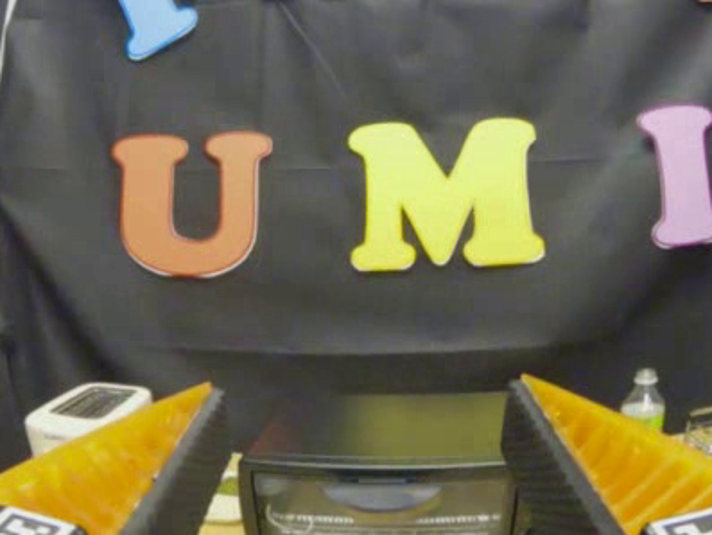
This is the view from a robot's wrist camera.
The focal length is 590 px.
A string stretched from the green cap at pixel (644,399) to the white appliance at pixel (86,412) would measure 716 mm.
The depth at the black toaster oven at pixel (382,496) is 518 mm.
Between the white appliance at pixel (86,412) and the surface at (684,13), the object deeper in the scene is the surface at (684,13).
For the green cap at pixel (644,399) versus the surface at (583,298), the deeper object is the surface at (583,298).
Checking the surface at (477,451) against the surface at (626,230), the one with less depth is the surface at (477,451).
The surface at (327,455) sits 546 mm from the camera.
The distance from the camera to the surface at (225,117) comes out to 1058 mm.
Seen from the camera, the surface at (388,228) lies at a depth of 1029 mm.
